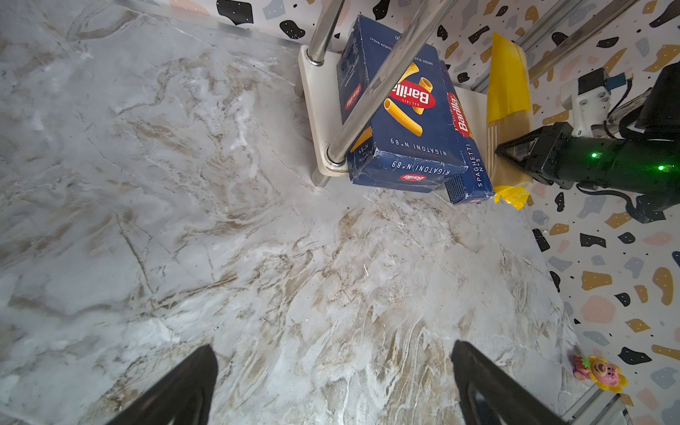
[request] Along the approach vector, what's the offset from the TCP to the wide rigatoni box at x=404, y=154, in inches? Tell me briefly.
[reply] 8.2 inches.
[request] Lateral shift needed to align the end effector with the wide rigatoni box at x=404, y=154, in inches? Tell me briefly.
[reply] About 3.1 inches to the right, I think.
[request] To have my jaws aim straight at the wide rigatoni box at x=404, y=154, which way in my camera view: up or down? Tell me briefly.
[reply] Up, as the camera sees it.
